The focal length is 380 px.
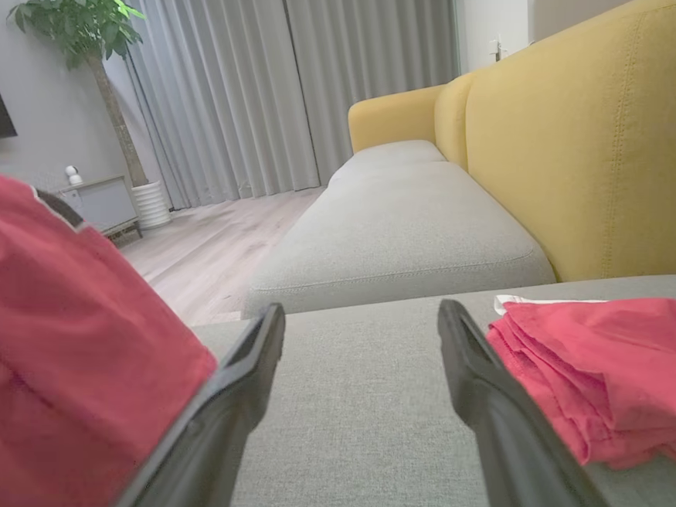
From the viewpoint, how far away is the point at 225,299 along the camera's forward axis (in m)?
1.56

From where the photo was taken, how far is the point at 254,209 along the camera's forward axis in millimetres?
3393

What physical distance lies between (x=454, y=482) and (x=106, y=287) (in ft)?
0.82

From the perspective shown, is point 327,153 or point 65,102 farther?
point 327,153

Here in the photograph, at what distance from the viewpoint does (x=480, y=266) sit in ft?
2.00

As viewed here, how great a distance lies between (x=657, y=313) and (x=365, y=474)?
22.8 cm

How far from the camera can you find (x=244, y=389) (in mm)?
76

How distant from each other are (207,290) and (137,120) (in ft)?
9.52

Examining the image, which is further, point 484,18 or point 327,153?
point 327,153

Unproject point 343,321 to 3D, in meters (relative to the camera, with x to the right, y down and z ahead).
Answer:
(0.006, 0.077, 0.430)

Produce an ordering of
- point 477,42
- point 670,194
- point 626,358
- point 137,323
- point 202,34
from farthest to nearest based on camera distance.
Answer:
point 202,34
point 477,42
point 670,194
point 137,323
point 626,358

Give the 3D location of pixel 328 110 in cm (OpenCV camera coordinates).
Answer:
(-8.4, -132.9, 368.2)

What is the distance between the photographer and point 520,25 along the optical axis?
166.7 centimetres

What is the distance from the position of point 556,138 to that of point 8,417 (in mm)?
721

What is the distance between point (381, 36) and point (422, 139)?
129.0 centimetres

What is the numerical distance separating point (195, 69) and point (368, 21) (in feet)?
5.39

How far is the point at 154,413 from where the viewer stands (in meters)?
0.24

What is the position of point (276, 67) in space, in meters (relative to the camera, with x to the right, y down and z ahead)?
(-0.559, -1.686, 3.615)

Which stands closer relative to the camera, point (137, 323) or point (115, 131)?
point (137, 323)

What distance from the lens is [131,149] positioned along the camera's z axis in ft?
10.90

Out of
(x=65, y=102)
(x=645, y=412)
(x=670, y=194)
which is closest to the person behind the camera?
(x=645, y=412)

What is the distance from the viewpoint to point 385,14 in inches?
132.78

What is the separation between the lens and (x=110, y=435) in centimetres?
20.9
